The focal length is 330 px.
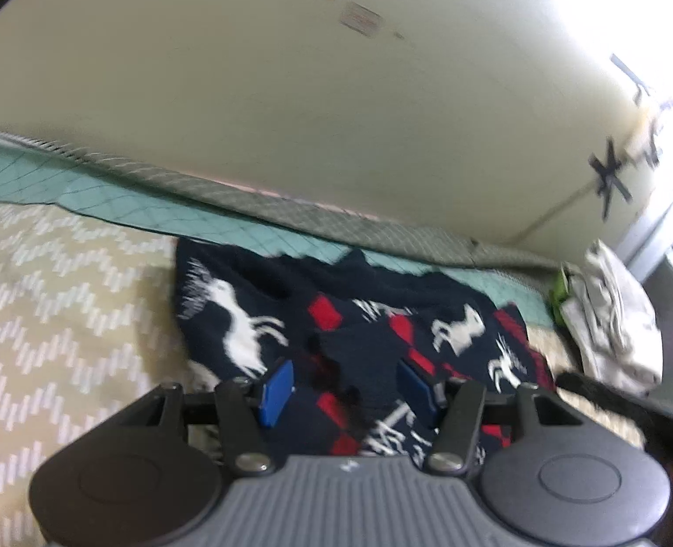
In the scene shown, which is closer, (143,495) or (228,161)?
(143,495)

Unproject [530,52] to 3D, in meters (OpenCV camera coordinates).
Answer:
(0.218, -0.257, 0.260)

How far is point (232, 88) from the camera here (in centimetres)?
25.1

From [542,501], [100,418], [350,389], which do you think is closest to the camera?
[542,501]

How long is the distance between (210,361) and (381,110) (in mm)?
277

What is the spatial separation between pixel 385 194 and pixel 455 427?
1.093 ft

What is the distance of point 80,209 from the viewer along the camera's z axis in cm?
20.1

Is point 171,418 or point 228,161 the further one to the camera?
point 228,161

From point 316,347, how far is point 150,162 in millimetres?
245

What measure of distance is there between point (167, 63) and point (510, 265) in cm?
49.9

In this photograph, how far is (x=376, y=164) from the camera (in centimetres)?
34.2

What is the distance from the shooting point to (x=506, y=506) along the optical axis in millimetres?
42

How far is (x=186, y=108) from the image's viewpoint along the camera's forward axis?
0.251 meters

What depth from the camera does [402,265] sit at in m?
0.355

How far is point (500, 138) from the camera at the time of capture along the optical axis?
34.2cm

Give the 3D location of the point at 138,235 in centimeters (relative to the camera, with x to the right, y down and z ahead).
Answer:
(-15.0, -3.0, 21.3)

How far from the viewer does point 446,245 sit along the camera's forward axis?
0.402 metres

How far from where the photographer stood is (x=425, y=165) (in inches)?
13.92

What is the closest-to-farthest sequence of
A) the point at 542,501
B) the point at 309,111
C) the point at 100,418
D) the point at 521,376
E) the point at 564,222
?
the point at 542,501
the point at 100,418
the point at 521,376
the point at 309,111
the point at 564,222

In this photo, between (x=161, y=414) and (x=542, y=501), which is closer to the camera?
(x=542, y=501)

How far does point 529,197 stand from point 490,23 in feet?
0.885

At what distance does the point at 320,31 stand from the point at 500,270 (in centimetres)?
38.7

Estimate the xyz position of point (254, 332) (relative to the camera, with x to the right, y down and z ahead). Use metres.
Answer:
(-0.048, 0.034, 0.185)
